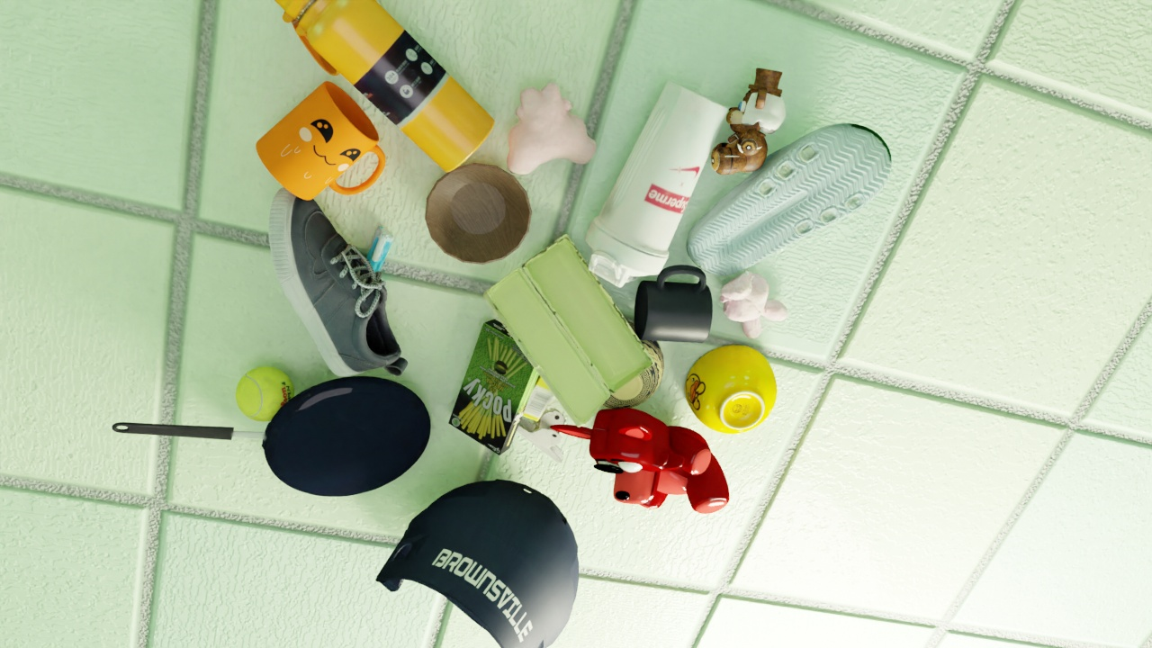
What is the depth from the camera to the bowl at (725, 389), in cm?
105.1
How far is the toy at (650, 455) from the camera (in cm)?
103.3
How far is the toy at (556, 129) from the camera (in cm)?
87.5
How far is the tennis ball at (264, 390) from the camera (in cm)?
97.7
